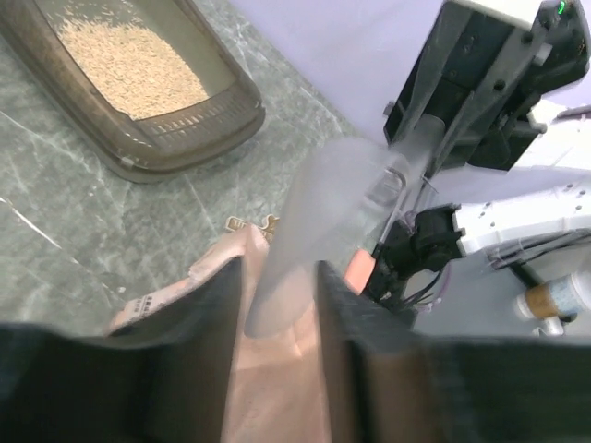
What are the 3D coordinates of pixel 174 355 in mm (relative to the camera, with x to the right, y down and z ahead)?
(-22, 25, 68)

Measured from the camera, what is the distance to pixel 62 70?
0.380 m

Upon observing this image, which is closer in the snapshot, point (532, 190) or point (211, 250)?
point (211, 250)

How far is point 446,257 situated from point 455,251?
0.056ft

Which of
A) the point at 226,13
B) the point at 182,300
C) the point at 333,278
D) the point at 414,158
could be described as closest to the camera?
the point at 182,300

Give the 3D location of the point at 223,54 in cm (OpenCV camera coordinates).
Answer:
(-10.6, -25.6, 54.4)

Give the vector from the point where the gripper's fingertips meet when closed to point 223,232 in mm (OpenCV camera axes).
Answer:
(-91, -6, 351)

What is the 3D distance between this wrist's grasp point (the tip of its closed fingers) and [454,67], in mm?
202

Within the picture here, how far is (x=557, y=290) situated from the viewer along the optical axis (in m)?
0.782

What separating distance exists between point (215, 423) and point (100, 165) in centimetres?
42.8

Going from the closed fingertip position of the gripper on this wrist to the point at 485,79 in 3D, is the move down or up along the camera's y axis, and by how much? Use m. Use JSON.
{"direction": "up", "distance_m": 0.113}

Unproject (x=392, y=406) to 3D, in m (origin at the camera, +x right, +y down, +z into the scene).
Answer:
(0.013, 0.025, 0.048)

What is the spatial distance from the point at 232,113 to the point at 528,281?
84.3cm

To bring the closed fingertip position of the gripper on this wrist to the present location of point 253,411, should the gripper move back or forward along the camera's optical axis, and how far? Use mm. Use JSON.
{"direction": "forward", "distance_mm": 47}

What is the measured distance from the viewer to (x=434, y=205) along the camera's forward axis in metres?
0.832

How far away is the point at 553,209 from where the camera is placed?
481 mm

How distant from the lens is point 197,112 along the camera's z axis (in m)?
0.471

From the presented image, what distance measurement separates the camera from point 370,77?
75.8 cm

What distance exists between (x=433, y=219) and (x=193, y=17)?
486mm

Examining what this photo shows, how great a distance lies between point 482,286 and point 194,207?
0.650 m

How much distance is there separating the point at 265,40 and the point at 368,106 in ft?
0.868

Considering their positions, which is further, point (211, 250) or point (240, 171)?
point (240, 171)

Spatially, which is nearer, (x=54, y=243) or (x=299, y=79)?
(x=54, y=243)

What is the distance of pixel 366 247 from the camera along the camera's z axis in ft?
2.110

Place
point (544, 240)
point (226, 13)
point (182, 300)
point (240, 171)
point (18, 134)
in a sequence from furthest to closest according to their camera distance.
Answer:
point (544, 240)
point (226, 13)
point (240, 171)
point (18, 134)
point (182, 300)

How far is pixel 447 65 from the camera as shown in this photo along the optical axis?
0.252 meters

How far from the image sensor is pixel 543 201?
0.491 m
